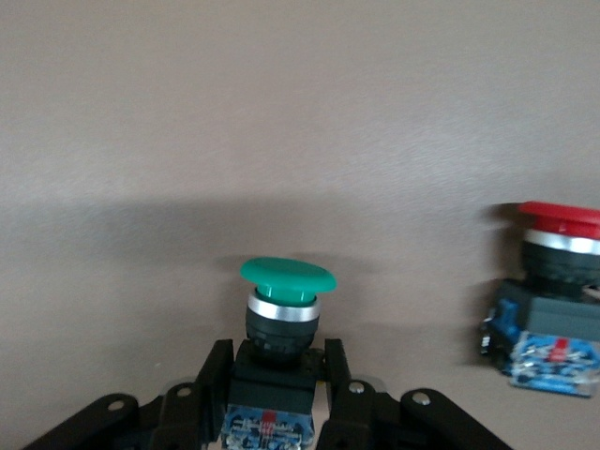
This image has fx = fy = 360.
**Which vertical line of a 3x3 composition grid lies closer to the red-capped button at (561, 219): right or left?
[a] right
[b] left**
[a]

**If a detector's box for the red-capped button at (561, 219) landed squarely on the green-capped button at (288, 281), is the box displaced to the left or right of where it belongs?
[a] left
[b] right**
[a]

